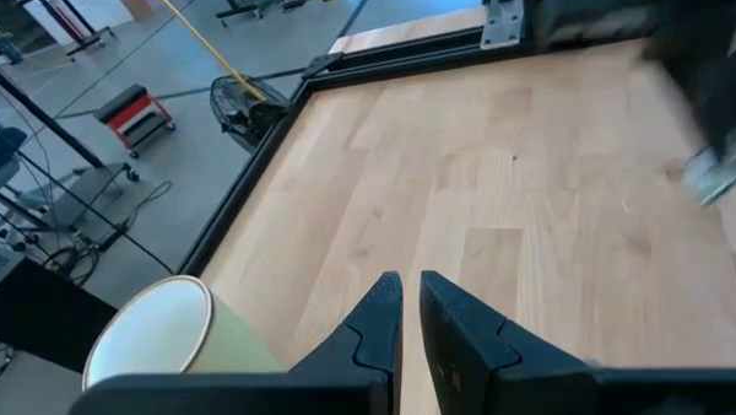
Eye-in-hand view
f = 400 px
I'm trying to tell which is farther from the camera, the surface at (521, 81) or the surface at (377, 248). the surface at (521, 81)
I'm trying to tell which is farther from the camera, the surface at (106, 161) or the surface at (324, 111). the surface at (106, 161)
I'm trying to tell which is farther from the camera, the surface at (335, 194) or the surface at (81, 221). the surface at (81, 221)
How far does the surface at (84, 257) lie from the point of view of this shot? 97.5 inches
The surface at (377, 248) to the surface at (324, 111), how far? 12.5 inches
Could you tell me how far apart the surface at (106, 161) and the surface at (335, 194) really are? 141.3 inches
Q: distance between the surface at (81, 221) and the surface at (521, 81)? 123.0 inches
